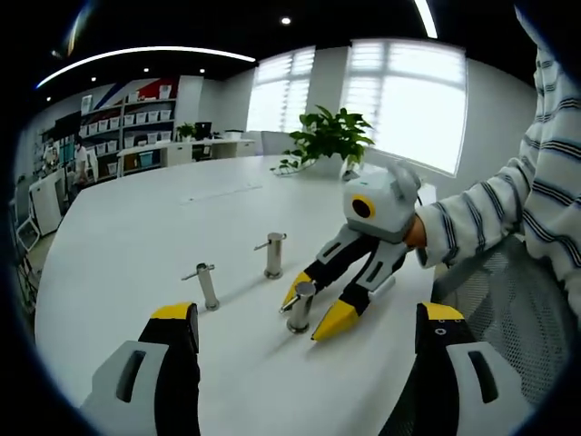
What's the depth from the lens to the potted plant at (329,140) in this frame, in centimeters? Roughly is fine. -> The potted plant at (329,140) sits about 83 cm away.
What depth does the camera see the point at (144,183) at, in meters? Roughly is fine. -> 0.56 m from the camera.
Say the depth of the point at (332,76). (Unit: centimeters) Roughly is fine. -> Approximately 226 cm.
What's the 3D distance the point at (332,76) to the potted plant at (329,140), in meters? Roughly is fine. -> Roughly 2.32 m in a straight line.
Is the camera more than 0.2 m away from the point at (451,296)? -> yes
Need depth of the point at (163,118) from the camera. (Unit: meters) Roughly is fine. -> I'd say 3.24 m.
